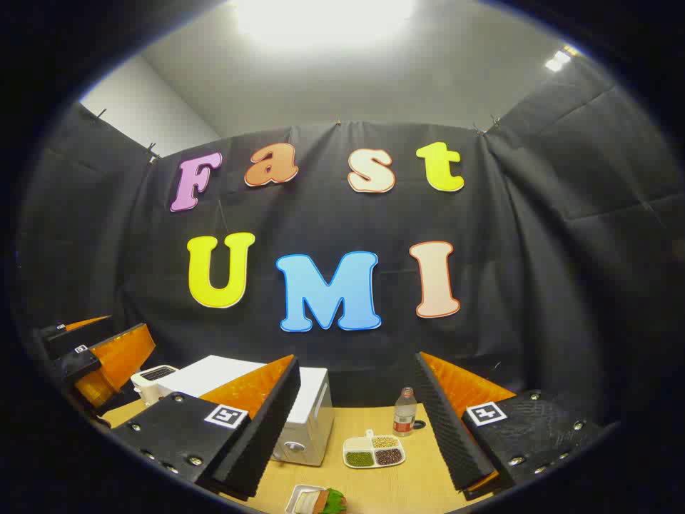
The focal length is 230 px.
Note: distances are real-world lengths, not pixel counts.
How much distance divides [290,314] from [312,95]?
213.2 centimetres

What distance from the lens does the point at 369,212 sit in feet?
2.691

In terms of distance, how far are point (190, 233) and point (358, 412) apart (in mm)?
1020

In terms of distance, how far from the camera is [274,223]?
817 mm

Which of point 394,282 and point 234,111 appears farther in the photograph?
point 234,111

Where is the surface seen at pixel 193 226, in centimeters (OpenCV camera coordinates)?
(-64.1, -14.9, 81.8)

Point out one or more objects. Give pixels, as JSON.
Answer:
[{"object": "wooden table", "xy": [395, 485]}]

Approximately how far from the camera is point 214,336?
74.9cm

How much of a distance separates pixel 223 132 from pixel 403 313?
2.724 m

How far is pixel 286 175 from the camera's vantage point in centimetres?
84.0

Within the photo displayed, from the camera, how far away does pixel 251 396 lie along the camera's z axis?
8.6cm

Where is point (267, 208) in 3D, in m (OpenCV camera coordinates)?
(-0.288, -0.211, 0.824)

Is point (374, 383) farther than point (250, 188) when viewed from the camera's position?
No

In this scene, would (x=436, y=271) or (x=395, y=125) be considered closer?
(x=436, y=271)

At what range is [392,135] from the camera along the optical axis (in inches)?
34.80

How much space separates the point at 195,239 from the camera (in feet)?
2.648

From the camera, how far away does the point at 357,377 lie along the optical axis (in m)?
0.713

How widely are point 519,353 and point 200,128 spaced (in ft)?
10.428
